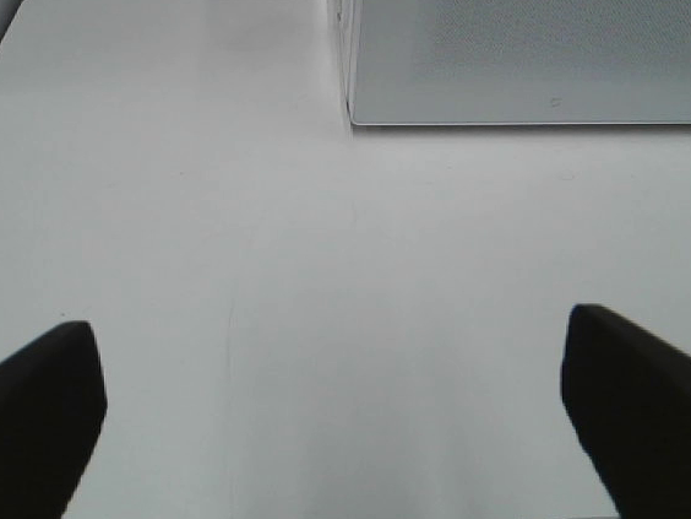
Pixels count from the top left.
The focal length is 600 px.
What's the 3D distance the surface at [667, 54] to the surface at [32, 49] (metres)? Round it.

0.57 m

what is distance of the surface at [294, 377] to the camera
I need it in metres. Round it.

0.38 m

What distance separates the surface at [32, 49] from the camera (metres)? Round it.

0.58 m

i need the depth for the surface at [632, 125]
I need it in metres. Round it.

0.55 m

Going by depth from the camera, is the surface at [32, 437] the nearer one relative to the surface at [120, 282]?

yes

